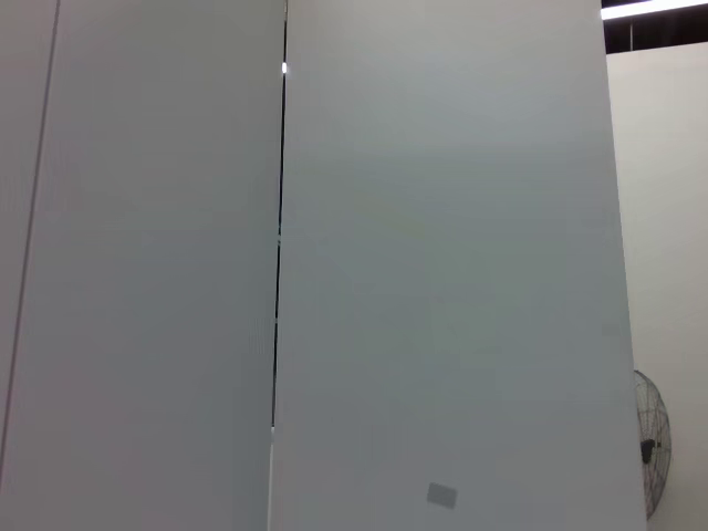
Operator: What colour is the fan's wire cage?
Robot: The fan's cage looks dark grey or black.
Operator: Measure the straight-line distance from point (92, 148) to the wall fan at (653, 453). Measure in centimetres. Digits only.
Robot: 236.5
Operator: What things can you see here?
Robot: Tall panels, a fan, a wall, a bright light strip, a small grey patch
Operator: Depth reading at the wall fan at (653, 453)? Measure in centimetres. Digits only.
Robot: 237.8
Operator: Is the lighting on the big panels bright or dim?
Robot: Fairly dim and soft
Operator: Report the depth value at point (686, 55). Measure in centimetres. Digits only.
Robot: 277.9
